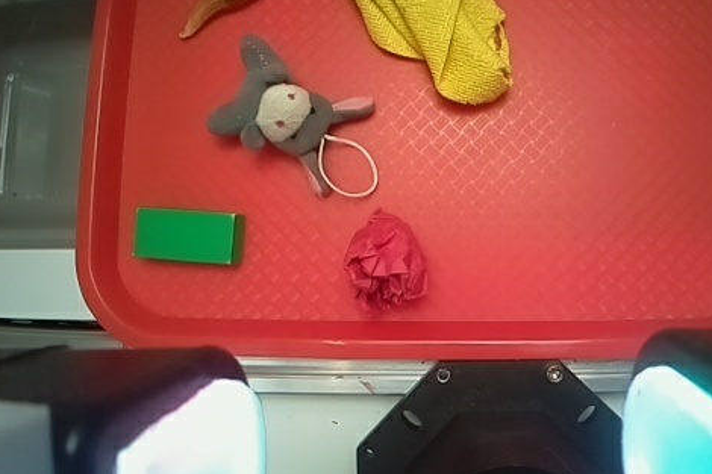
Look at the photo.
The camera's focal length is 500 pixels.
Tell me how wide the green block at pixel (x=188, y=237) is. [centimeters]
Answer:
3.1 cm
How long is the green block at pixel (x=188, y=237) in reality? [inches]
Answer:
2.7 in
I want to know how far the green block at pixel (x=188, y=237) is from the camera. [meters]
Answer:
0.300 m
